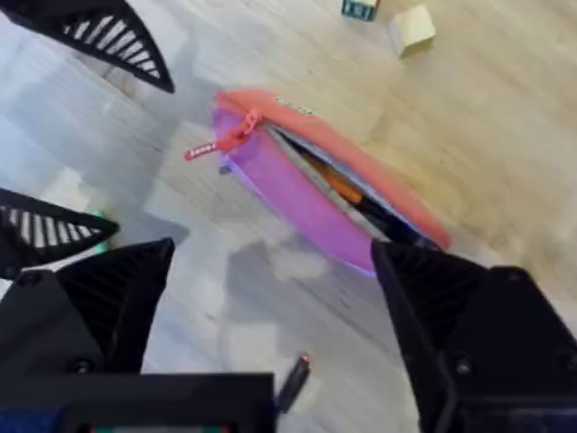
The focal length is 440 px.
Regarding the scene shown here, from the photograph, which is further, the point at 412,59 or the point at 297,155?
the point at 412,59

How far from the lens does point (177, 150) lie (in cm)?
42.5

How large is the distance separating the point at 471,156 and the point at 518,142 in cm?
4.4

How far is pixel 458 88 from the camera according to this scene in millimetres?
419

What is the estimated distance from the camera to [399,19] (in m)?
0.391

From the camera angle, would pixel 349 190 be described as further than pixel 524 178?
No

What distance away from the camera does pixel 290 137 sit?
0.327 meters

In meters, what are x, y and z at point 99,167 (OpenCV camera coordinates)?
(-0.187, -0.048, 0.427)

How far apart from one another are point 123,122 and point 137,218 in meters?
0.097

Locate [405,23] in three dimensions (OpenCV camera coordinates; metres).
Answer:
(0.103, -0.171, 0.391)

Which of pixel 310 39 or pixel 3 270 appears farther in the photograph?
pixel 310 39

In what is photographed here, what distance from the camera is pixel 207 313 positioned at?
1.380 ft

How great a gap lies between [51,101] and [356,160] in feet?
1.027

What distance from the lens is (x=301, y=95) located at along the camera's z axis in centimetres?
42.2

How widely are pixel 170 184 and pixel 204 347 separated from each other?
0.526 feet

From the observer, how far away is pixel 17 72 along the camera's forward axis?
17.00 inches

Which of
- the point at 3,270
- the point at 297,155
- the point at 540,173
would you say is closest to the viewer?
the point at 3,270

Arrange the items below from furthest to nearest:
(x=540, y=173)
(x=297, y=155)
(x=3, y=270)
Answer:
1. (x=540, y=173)
2. (x=297, y=155)
3. (x=3, y=270)

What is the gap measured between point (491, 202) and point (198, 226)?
27.5 centimetres

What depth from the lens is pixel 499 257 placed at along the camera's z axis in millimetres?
415

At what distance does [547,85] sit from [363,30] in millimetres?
177

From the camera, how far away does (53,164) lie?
428 millimetres

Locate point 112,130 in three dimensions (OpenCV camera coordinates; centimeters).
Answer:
(-17.5, -8.5, 42.8)
